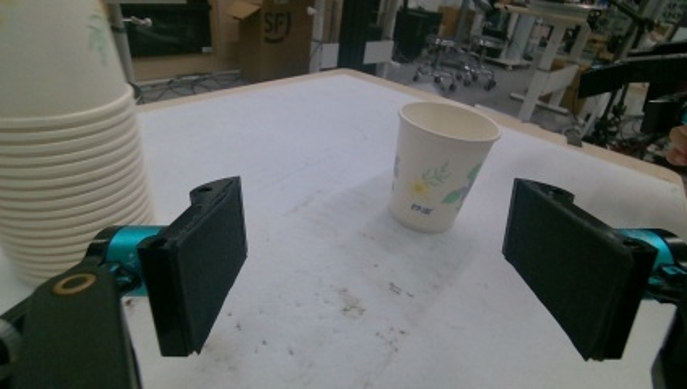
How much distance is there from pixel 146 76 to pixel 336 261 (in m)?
2.63

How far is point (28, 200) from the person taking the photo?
0.15m

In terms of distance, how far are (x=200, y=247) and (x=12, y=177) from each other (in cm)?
12.9

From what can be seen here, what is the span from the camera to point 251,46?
2.46 metres

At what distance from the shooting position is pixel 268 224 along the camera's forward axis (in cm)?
25.1

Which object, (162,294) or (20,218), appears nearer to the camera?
(162,294)

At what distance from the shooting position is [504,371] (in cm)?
17.6

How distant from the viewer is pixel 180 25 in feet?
7.88

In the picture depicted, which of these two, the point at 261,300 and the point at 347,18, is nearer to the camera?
the point at 261,300

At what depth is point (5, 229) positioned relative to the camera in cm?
16.1

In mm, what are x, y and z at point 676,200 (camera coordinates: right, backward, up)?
(354, -371, -7)

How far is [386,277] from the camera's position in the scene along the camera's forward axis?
221 millimetres

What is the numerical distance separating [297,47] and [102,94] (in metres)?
2.66

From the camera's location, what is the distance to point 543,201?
0.09 metres

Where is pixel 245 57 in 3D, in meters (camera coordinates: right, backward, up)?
(-0.716, -2.557, 0.995)

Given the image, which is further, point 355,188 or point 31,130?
point 355,188

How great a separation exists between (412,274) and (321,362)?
0.277ft
